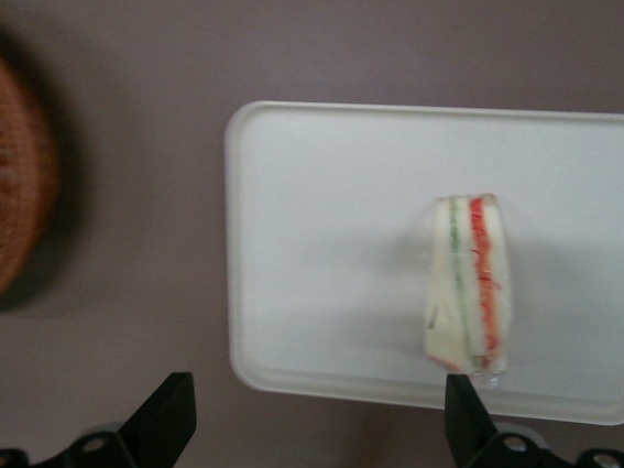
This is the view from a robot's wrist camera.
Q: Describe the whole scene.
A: A white rectangular tray with rounded corners lies on a plain greyish-brown surface, holding a pale wedge-shaped item that looks like a wrapped sandwich. Part of a round, reddish-brown woven object shows at the left edge. Two black gripper fingers reach in from the bottom of the view.
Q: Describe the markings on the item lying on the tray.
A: It is pale with a red stripe and a thinner green stripe running along its length.
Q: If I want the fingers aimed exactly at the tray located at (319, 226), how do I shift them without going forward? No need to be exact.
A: 18 mm left, 30 mm up
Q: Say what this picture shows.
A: A robot gripper is positioned over a table where a striped, sandwich-like item sits on a white tray, with part of a brown woven object off to the left.
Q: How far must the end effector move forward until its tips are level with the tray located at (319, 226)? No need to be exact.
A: Approximately 226 mm
